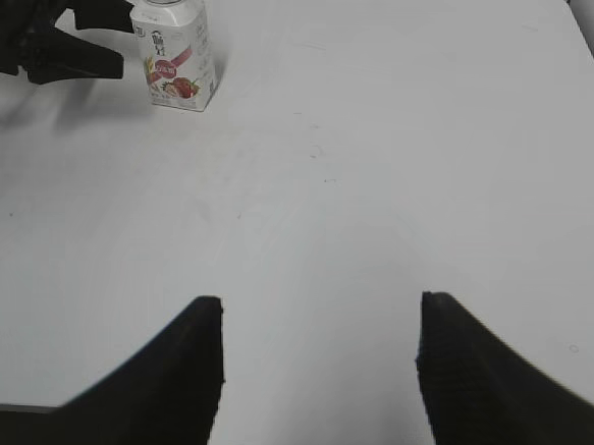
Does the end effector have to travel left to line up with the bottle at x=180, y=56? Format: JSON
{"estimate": true}
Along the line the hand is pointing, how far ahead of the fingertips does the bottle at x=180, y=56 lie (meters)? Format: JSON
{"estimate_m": 0.373}
